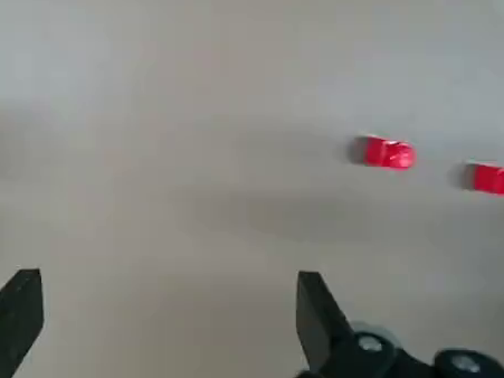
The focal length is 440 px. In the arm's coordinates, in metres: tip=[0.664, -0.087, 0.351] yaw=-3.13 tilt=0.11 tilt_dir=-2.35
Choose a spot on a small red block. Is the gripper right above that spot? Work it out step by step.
Small red block: at (388, 153)
Spot straight below the gripper: (170, 165)
Offset right in the picture: about 0.250 m
Offset up in the picture: about 0.014 m
Picture right, in the arm's axes = (cos(yaw), sin(yaw)) = (cos(-3.13), sin(-3.13)) = (-1.000, -0.012)
Picture up, in the arm's axes = (-sin(yaw), cos(yaw)) = (0.012, -1.000)
Move = offset right * picture right + offset up * picture up = 0.250 * (-1.000, -0.012) + 0.014 * (0.012, -1.000) = (-0.250, -0.017) m
New position = tip + move = (0.664, -0.087) + (-0.250, -0.017) = (0.414, -0.104) m
Length of the move = sqrt((-0.250)^2 + (-0.017)^2) = 0.251 m
Lined up (within 0.02 m)? 0.251 >= 0.02, so no
